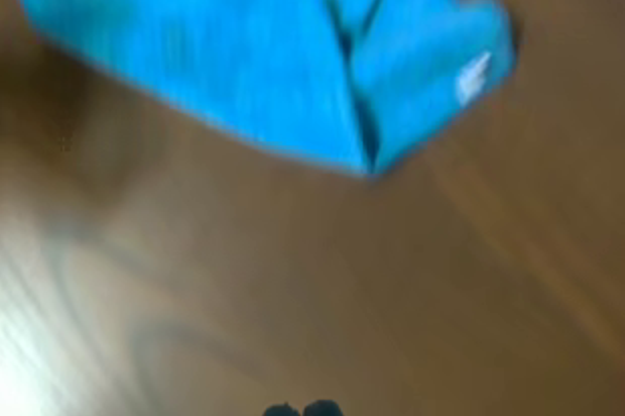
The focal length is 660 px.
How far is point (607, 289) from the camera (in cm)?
46.4
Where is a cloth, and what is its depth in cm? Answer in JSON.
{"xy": [283, 19], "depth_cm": 48.7}
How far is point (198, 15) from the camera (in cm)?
49.6
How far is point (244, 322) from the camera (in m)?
0.465
